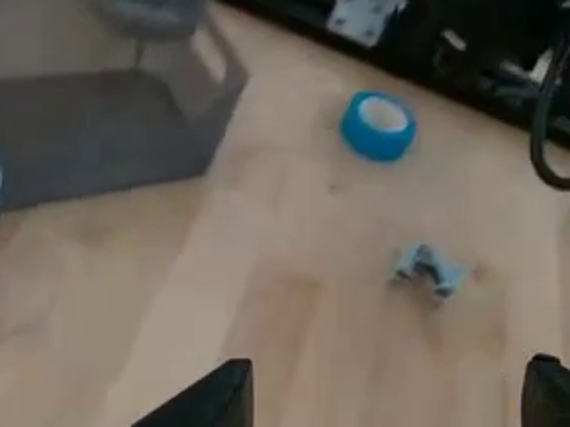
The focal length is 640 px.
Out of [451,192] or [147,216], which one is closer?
[147,216]

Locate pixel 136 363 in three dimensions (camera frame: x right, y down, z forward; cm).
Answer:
(-8.2, 8.4, 35.3)

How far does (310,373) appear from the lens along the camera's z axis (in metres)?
0.377

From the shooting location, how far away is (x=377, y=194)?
1.651 ft

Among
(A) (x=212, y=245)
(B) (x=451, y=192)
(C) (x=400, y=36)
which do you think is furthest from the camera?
(C) (x=400, y=36)

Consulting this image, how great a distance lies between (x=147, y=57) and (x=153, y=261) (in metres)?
0.192

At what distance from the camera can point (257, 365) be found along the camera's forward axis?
371 millimetres

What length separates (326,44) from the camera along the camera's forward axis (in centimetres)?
62.4

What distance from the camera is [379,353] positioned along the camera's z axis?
39.9cm

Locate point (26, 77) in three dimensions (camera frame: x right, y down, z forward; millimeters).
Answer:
(-185, -97, 477)

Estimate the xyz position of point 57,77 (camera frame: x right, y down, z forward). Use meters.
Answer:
(-0.167, -0.099, 0.488)

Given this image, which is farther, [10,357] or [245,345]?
[245,345]

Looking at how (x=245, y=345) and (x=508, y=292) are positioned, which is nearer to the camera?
(x=245, y=345)

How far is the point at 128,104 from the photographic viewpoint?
49.2 cm

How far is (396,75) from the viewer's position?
24.61 inches

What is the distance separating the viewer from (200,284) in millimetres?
400

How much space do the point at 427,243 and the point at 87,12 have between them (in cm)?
30.3

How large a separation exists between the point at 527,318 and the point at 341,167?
185mm

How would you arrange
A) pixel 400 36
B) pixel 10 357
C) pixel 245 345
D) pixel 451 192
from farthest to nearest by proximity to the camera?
pixel 400 36
pixel 451 192
pixel 245 345
pixel 10 357

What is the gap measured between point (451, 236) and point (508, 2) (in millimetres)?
213

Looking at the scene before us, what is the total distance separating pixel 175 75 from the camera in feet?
1.664

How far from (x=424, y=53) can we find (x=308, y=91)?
0.423 feet

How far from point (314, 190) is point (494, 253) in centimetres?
15.2
